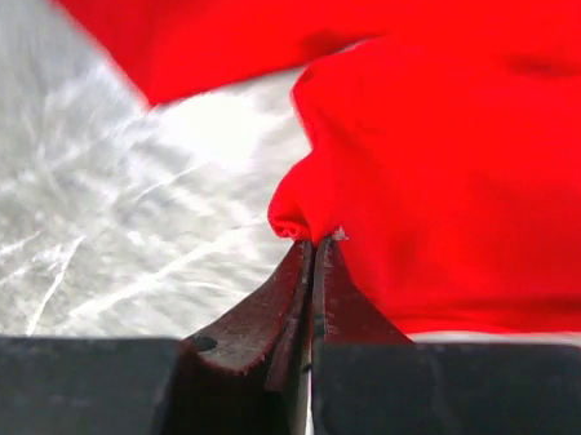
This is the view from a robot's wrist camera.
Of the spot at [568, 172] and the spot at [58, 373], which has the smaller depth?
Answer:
spot at [58, 373]
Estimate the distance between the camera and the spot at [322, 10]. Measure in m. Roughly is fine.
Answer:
0.21
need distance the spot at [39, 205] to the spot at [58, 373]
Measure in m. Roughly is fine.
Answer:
0.28
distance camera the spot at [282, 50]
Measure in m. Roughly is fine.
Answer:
0.22
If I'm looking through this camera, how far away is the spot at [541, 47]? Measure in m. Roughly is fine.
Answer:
0.19
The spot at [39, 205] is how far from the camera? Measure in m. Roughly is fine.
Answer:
0.29
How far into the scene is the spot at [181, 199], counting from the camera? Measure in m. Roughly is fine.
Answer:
0.27
